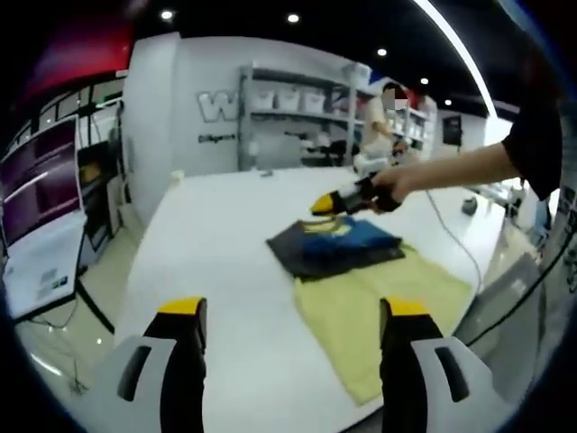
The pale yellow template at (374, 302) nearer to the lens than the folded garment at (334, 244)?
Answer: Yes
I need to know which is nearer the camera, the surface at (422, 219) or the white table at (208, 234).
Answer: The white table at (208, 234)
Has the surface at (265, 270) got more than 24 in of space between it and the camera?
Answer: No
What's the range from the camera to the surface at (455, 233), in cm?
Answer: 53.5 cm
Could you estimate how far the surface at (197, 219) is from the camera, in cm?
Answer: 54.4 cm
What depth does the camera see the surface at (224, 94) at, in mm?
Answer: 2175 mm
